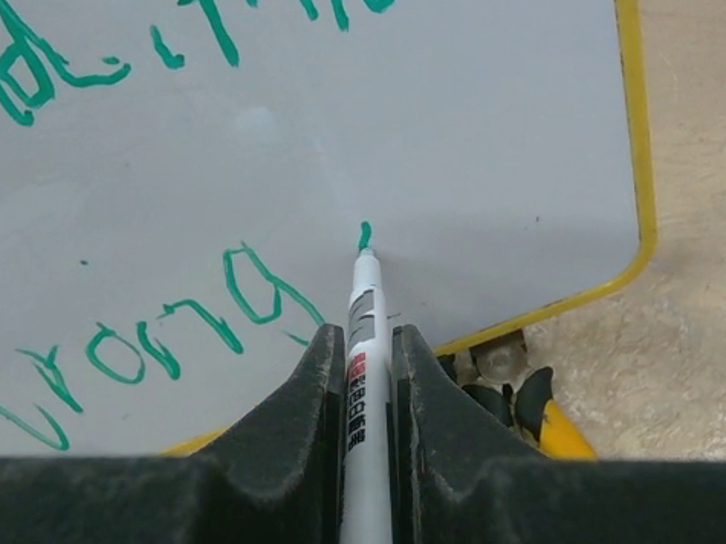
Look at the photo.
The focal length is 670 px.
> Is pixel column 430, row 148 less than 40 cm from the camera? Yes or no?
yes
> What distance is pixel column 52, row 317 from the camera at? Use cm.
20.4 cm
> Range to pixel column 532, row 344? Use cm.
25.4 cm
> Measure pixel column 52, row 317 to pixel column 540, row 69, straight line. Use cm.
15.9 cm
